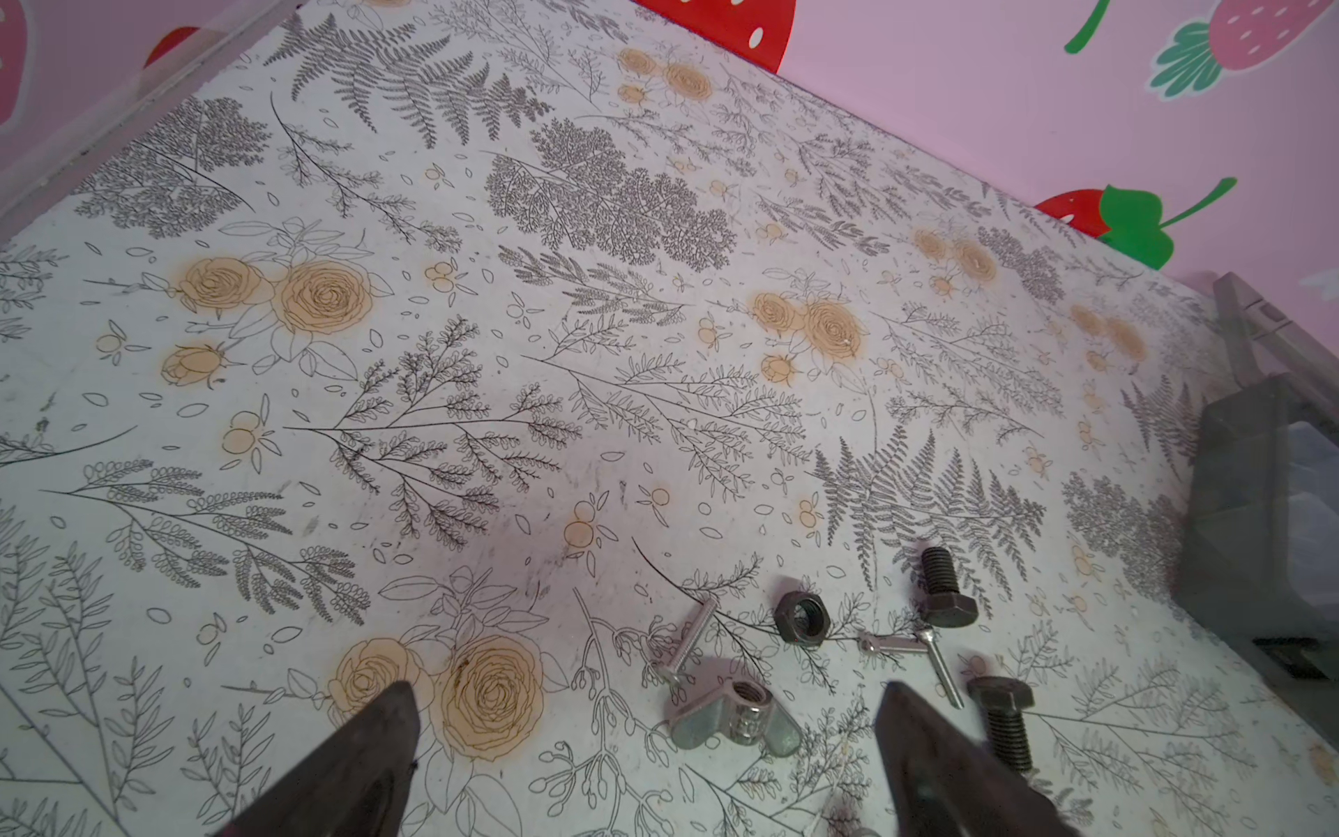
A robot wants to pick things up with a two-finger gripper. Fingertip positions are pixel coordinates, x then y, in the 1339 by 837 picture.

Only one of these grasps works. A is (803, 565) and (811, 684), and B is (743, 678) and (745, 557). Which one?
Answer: A

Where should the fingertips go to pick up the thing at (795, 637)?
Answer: [[786, 568], [812, 676]]

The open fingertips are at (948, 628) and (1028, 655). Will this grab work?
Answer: No

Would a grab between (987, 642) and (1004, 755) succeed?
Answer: No

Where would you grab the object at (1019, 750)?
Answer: [[953, 695], [1038, 718]]

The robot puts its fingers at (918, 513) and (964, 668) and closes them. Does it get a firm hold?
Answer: Yes

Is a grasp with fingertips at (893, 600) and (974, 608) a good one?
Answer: Yes

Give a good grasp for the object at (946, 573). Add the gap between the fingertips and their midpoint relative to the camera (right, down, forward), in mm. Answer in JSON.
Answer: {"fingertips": [[878, 590], [980, 586]], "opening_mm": 63, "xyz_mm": [139, 73, 235]}

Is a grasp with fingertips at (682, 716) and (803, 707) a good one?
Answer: No

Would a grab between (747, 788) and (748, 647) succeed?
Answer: Yes

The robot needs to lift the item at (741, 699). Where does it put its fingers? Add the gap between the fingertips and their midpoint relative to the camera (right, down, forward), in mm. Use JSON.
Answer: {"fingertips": [[739, 649], [743, 782]], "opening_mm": 44, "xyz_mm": [35, 106, 191]}

